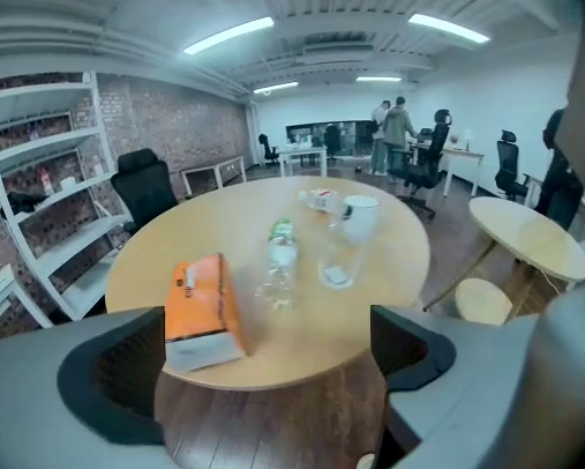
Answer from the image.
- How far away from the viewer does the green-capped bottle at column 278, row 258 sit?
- That's 13.0 inches.
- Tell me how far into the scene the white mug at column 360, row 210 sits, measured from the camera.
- 13.3 inches, roughly.
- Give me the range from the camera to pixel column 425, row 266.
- I'd say 12.2 inches.
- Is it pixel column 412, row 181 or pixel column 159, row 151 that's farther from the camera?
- I'd go with pixel column 159, row 151.
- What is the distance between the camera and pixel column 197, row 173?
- I'd estimate 125.5 inches.
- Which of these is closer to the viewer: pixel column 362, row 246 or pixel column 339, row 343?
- pixel column 339, row 343
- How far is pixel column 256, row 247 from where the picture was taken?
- 16.5 inches, roughly.
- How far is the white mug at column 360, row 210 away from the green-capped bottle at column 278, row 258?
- The distance is about 7.3 inches.
